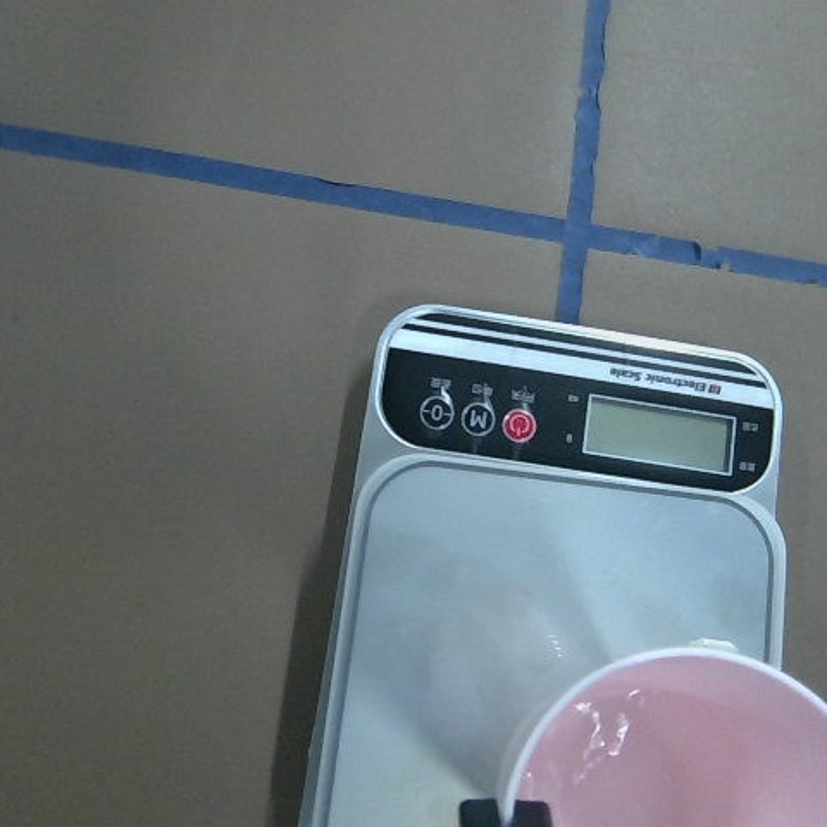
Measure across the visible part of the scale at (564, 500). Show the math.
Actual span ≈ 14.8 cm
Edges: (343, 560), (782, 631)
Span in pixels = sqrt((782 - 343)^2 + (631 - 560)^2) = 445 px
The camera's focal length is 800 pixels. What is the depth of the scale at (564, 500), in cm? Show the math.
Distance from the camera = focal length * actual span / span in pixels = 800 * 14.8 / 445 = 26.6 cm
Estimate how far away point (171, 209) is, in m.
0.300
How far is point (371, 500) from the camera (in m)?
0.259
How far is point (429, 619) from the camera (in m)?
0.256
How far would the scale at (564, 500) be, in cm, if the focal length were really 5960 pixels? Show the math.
Distance from the camera = focal length * actual span / span in pixels = 5960 * 14.8 / 445 = 198.2 cm
